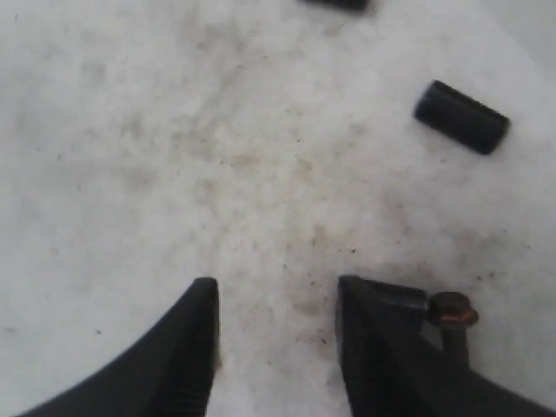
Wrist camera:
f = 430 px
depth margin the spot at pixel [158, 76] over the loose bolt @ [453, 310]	3 cm.
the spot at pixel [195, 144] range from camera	20 cm.
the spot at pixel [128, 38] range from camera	21 cm.
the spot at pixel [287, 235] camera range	20 cm.
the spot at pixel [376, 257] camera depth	19 cm.
